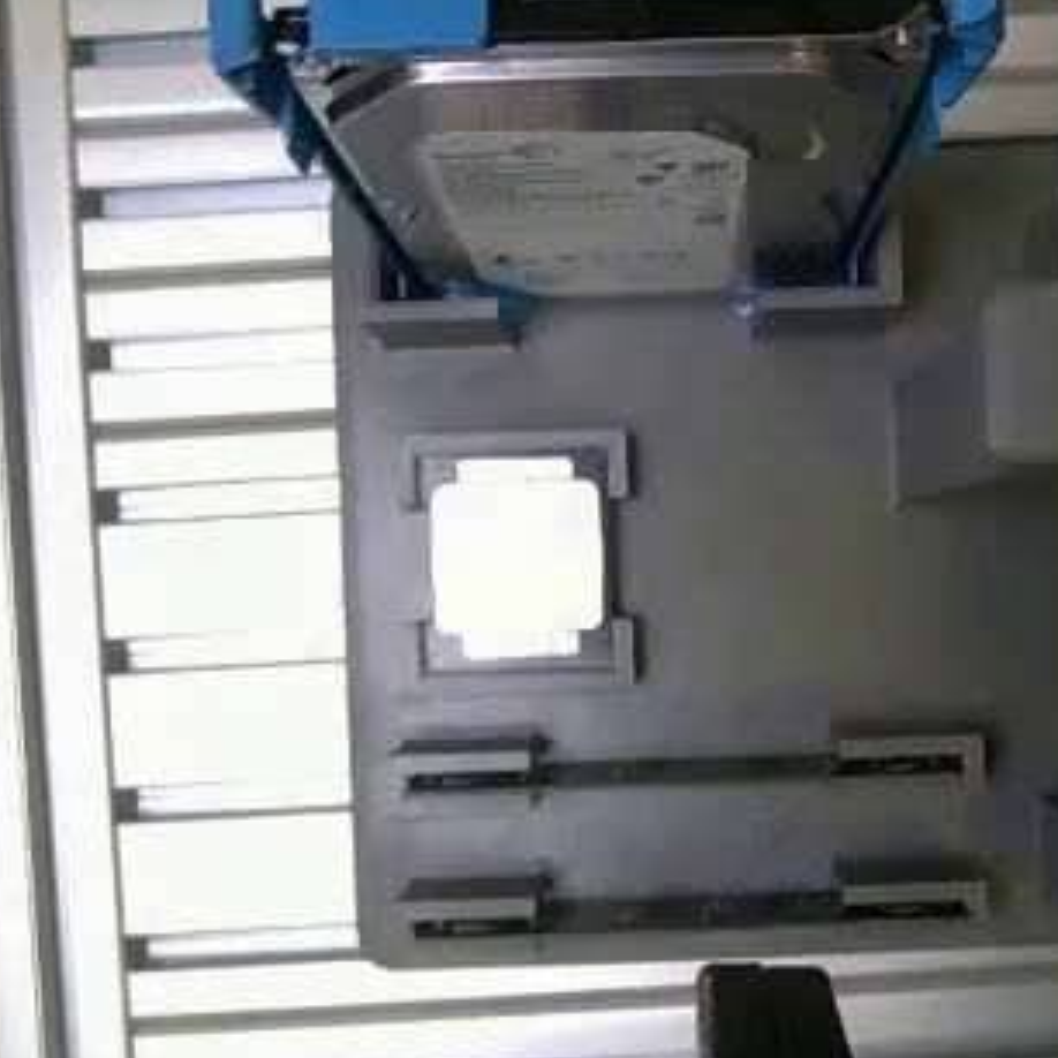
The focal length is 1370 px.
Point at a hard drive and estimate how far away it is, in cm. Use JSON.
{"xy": [589, 122], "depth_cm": 22.6}
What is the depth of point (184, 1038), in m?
0.362
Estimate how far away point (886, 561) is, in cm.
35.0
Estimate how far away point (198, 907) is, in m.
0.361
